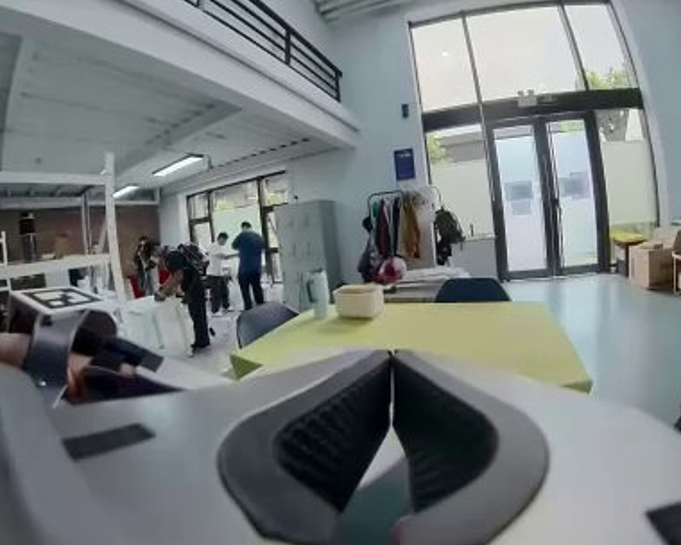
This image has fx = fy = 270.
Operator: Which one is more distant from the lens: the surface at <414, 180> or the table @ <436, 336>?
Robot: I think the surface at <414, 180>.
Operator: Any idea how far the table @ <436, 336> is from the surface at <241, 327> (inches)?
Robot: I'd say 33.6 inches.
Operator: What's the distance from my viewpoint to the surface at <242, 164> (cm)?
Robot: The depth is 481.7 centimeters.
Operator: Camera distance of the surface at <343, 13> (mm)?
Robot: That's 3190 millimeters.
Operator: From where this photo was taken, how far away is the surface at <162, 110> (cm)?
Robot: The depth is 248.2 centimeters.
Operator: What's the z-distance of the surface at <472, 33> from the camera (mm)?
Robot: Somewhere near 2878 millimeters.
